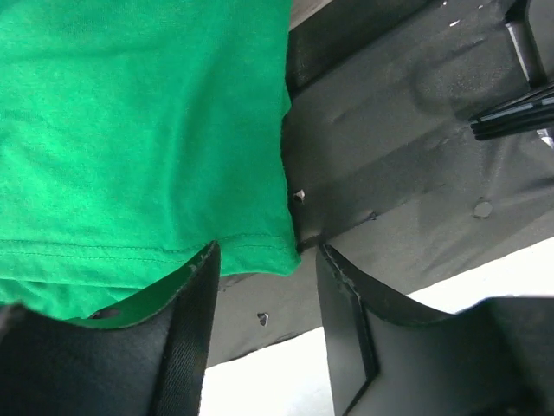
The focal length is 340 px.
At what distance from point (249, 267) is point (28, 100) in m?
0.114

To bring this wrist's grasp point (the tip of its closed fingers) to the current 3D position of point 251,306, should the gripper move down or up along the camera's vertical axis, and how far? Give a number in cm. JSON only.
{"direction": "down", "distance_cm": 3.2}

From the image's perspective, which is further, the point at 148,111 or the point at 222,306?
the point at 222,306

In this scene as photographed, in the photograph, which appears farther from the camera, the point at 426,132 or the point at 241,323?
the point at 241,323

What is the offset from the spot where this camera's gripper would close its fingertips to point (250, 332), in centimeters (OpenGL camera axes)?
(-1.1, -4.8, -3.6)

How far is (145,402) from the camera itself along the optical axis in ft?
0.220

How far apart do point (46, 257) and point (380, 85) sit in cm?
17.7

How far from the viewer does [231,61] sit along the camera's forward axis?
118 millimetres

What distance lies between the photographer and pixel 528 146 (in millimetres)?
125

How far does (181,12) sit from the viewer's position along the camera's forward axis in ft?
0.365

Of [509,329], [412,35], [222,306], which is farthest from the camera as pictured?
[222,306]

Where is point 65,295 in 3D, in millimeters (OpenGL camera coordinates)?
(-114, -46, -180)

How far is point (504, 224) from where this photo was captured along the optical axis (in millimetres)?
140

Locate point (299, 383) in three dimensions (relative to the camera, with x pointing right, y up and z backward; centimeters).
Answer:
(1.3, -10.4, -20.3)

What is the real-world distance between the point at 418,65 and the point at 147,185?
0.385 feet

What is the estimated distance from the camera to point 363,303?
0.083 m

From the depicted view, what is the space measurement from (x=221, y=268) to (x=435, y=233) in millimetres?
97

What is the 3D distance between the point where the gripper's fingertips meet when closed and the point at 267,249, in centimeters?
0.2

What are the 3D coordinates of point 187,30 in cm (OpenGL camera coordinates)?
(-3.1, 6.0, -11.4)

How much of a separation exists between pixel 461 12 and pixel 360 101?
0.136 ft

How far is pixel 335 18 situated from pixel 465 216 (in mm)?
93

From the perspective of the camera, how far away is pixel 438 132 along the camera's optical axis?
4.99 inches

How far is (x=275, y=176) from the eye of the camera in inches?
5.43

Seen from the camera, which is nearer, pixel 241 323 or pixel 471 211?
pixel 471 211

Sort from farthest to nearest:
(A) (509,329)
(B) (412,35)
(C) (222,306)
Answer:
(C) (222,306) > (B) (412,35) > (A) (509,329)

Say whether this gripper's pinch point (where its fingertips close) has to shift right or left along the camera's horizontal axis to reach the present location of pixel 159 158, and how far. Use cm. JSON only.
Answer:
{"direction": "left", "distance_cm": 4.5}

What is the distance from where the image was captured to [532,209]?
13.6 cm
